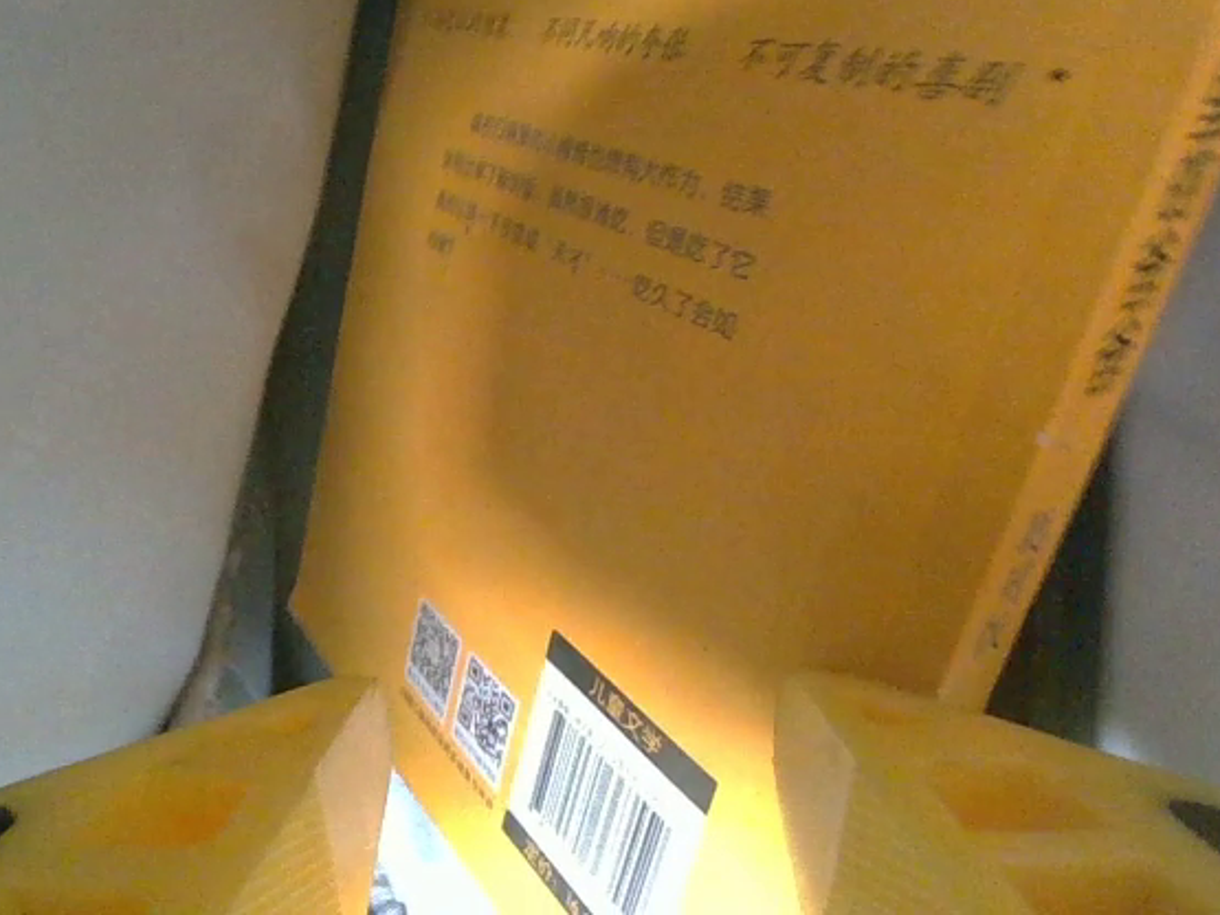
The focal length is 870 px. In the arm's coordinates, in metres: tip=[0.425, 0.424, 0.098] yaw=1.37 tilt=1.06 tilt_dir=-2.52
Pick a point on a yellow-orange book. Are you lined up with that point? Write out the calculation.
Yellow-orange book: pixel (739, 300)
Where the gripper would land if it went straight down: (690, 698)
Offset right in the picture ≈ 0.013 m
Offset up in the picture ≈ 0.045 m
Picture right, in the arm's axes = (cos(yaw), sin(yaw)) = (cos(1.37), sin(1.37)) = (0.199, 0.980)
Picture up, in the arm's axes = (-sin(yaw), cos(yaw)) = (-0.980, 0.199)
Move = offset right * picture right + offset up * picture up = 0.013 * (0.199, 0.980) + 0.045 * (-0.980, 0.199) = (-0.042, 0.022) m
New position = tip + move = (0.425, 0.424) + (-0.042, 0.022) = (0.383, 0.446) m
Distance to move = sqrt((-0.042)^2 + 0.022^2) = 0.047 m
Lined up (within 0.02 m)? 0.047 >= 0.02, so no
